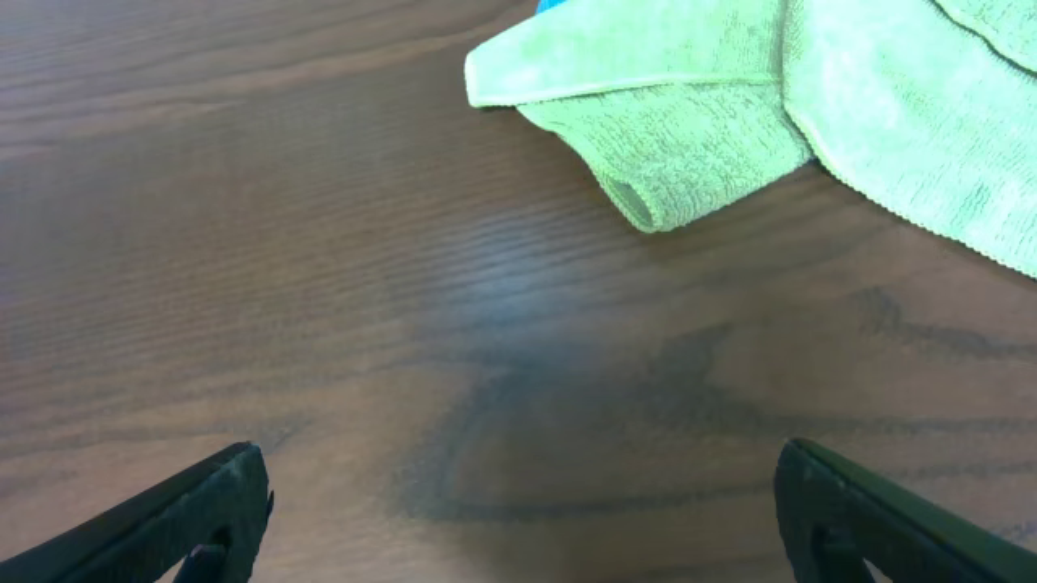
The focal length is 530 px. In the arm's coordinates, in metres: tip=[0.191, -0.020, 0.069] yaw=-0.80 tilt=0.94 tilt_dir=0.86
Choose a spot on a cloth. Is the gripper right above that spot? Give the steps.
Cloth: at (887, 83)
Going straight down, the gripper lands at: (544, 523)
Offset right in the image ≈ 0.143 m
Offset up in the image ≈ 0.162 m
Image right, in the arm's axes = (cos(yaw), sin(yaw)) = (cos(-0.80), sin(-0.80)) = (0.697, -0.717)
Image up, in the arm's axes = (-sin(yaw), cos(yaw)) = (0.717, 0.697)
Move = offset right × image right + offset up × image up = 0.143 × (0.697, -0.717) + 0.162 × (0.717, 0.697) = (0.216, 0.010) m
Target = tip + move = (0.191, -0.020) + (0.216, 0.010) = (0.407, -0.010) m
Length of the move = √(0.216² + 0.010²) = 0.216 m
Lined up (within 0.02 m)? 0.216 ≥ 0.02, so no
